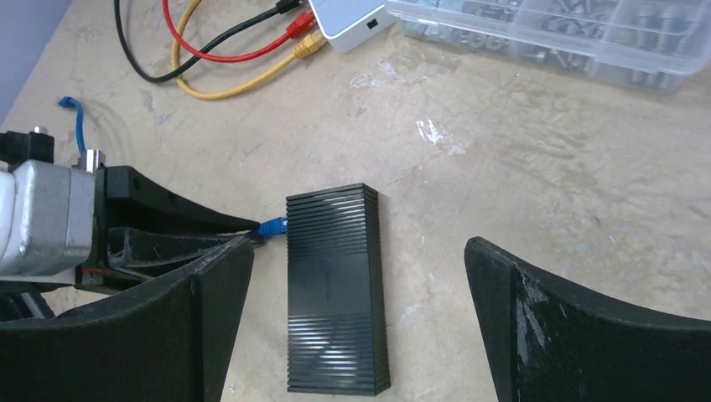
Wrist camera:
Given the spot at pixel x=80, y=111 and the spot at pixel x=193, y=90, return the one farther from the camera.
the spot at pixel x=80, y=111
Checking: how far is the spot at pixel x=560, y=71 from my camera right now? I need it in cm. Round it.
about 24 cm
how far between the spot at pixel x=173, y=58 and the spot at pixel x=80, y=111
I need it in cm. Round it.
about 15 cm
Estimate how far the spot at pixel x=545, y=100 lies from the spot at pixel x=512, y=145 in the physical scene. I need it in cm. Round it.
about 4 cm
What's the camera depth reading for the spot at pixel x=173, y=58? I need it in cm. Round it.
about 41 cm
